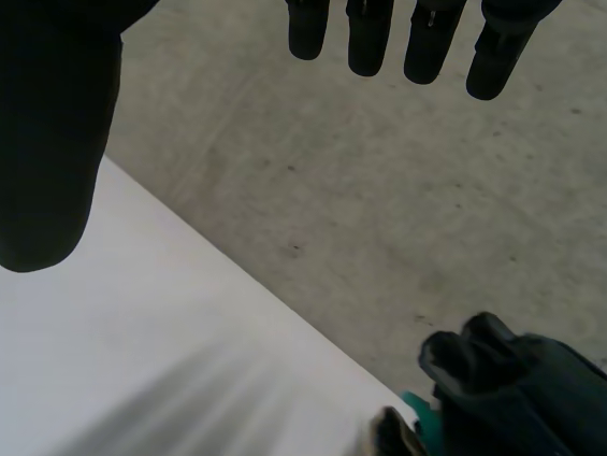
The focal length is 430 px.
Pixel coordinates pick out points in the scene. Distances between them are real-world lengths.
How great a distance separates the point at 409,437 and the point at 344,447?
0.104 metres

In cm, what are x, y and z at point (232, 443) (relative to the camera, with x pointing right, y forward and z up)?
(-4.9, 29.1, -15.0)

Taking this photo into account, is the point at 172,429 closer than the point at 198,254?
Yes

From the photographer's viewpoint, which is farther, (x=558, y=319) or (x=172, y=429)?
(x=558, y=319)

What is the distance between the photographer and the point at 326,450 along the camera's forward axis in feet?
1.180

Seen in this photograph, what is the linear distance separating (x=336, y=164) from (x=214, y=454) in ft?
1.420

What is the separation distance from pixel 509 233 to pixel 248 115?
1.334 feet

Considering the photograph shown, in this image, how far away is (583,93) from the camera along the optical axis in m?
0.548

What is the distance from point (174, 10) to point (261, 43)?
16.1cm

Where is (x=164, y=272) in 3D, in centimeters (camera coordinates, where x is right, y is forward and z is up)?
(-15.1, 45.5, -4.8)

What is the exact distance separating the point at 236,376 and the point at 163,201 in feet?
1.283

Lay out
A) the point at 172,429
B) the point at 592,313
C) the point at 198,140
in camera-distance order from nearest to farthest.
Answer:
1. the point at 172,429
2. the point at 592,313
3. the point at 198,140

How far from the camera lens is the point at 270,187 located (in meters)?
0.638

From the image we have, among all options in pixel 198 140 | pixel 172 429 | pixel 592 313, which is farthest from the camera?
pixel 198 140

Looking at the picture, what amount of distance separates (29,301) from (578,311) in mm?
611

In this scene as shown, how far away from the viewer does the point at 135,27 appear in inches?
26.74

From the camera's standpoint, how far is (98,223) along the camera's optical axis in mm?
451

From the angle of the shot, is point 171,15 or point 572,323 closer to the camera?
point 572,323

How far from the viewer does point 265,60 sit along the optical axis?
0.635 m

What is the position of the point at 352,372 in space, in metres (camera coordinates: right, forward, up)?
(0.066, 0.568, -0.193)

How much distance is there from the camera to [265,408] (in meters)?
0.355

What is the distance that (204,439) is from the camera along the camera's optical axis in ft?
0.911

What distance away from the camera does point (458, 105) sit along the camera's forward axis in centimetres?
58.0
